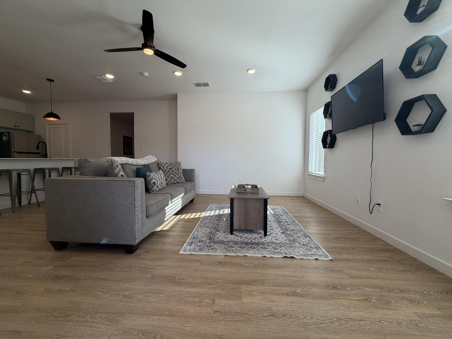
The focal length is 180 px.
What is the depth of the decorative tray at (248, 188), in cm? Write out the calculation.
Edge pixels: (236, 188), (258, 188)
Real span ~ 33.3 cm
Span in the image = 258 - 236 = 22 px
Distance = focal length * real span / span in the image = 180 * 33.3 / 22 = 272.5 cm
